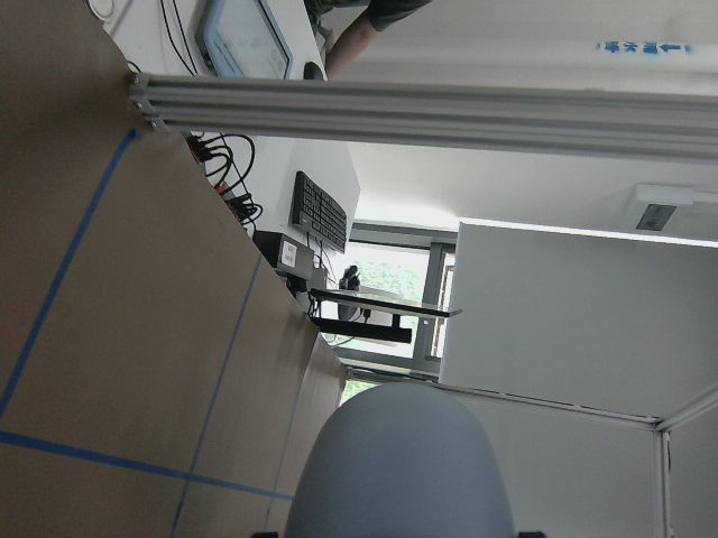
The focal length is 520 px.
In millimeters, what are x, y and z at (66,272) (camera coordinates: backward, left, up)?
(-529, 297, -2)

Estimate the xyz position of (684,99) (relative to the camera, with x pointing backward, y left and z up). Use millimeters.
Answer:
(-456, -286, 152)

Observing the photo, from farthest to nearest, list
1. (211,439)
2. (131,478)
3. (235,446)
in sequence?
(235,446) → (211,439) → (131,478)

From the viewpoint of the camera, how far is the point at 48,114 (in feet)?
1.573

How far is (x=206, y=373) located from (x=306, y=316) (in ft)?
1.372

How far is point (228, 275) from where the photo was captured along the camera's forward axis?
0.851 m

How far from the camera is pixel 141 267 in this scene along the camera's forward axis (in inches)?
25.19

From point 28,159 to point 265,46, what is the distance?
92.0cm

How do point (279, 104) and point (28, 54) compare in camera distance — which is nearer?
point (28, 54)

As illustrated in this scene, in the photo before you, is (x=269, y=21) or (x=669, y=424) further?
(x=669, y=424)

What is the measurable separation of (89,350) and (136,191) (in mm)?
188

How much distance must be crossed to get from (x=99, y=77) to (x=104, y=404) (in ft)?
1.204

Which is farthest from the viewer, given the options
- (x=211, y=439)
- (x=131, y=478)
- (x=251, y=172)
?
(x=251, y=172)

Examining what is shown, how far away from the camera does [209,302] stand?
80.4 centimetres

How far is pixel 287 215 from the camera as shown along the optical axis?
1490mm

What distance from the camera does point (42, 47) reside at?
1.514 feet

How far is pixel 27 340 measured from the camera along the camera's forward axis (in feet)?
1.617

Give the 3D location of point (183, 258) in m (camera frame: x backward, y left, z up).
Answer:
(-0.722, 0.243, 0.018)

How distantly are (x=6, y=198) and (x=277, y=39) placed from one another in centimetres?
101.0

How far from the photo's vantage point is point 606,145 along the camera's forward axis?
0.488 metres

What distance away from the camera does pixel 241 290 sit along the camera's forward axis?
90.1 cm

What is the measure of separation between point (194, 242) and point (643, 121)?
0.571 metres
